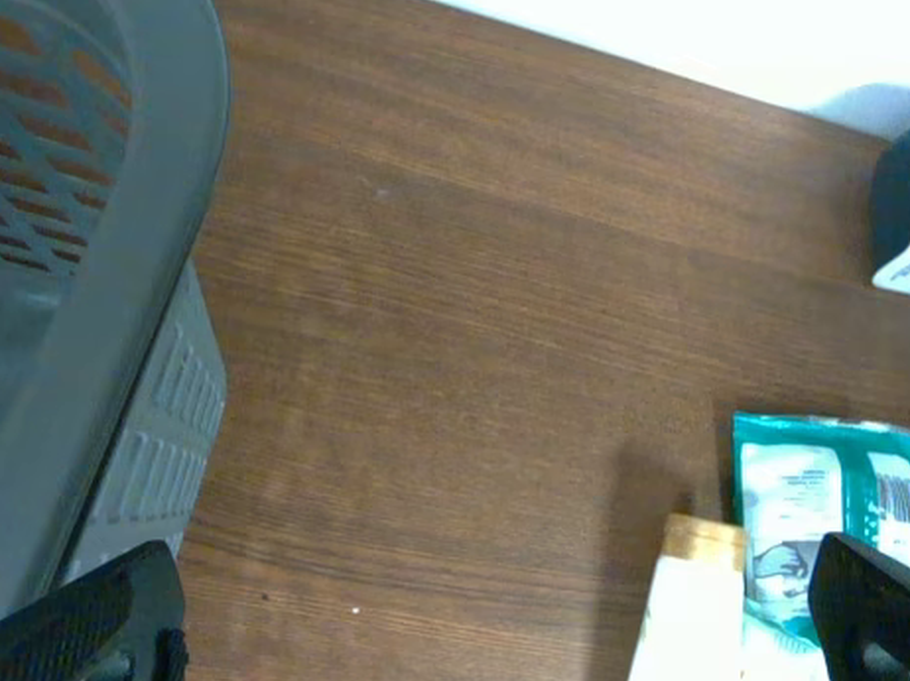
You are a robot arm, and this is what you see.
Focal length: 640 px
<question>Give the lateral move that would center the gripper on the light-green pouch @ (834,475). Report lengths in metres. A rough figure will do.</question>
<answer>My estimate is 0.22m to the right.</answer>
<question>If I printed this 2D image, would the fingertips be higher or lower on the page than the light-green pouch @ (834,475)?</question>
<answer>The fingertips are lower in the 2D image.</answer>
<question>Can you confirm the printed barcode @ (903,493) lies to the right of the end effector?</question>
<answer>yes</answer>
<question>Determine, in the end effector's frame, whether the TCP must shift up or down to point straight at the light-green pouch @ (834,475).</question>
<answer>It's down.</answer>
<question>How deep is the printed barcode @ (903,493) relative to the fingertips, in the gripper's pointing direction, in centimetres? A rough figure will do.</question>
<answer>25cm in the pointing direction.</answer>
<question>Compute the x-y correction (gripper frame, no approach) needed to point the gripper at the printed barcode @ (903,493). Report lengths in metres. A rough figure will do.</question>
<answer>Go 0.26m to the right and 0.19m down.</answer>
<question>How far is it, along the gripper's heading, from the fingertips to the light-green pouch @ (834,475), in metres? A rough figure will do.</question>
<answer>Around 0.27m to go.</answer>
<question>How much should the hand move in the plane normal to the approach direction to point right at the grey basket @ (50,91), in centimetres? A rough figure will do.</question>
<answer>Move 15cm to the left and 6cm up.</answer>
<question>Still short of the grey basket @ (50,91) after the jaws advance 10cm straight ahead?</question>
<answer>yes</answer>
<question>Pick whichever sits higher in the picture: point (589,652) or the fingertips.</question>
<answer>In the picture, the fingertips appear higher than point (589,652).</answer>
